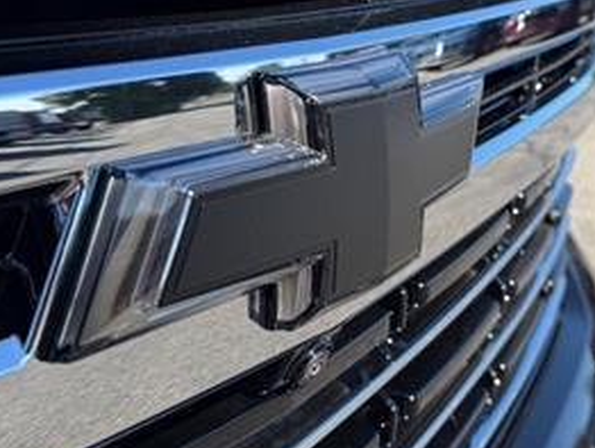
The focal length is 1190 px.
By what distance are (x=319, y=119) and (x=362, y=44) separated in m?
0.15

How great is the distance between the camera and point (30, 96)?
0.75 meters

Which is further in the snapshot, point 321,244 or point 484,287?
point 484,287

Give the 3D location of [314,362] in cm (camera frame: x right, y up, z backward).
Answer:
(2, -13, -110)

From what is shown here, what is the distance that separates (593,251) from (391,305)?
3.44m

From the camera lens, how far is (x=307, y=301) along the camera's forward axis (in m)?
0.96

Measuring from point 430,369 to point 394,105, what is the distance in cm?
48

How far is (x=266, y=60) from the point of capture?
927mm

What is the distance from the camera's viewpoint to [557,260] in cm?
209

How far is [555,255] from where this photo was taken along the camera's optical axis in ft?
6.67

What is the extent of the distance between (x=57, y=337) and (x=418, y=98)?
43 centimetres

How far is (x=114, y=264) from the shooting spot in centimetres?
79

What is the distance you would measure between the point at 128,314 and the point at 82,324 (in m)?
0.04

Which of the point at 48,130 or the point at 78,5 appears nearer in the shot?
the point at 48,130

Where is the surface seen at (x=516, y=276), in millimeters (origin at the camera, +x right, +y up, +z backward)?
(319, -76, -1722)

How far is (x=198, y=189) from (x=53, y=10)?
0.63ft

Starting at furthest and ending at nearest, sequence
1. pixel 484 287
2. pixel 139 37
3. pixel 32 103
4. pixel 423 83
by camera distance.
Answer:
pixel 484 287 > pixel 423 83 > pixel 139 37 > pixel 32 103

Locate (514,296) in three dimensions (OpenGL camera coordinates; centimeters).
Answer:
(31, -10, -169)

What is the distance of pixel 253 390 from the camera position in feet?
3.48

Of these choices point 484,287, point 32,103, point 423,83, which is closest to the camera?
point 32,103

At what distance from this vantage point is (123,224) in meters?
0.79

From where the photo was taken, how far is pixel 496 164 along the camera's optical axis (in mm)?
1394

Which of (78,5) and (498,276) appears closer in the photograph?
(78,5)
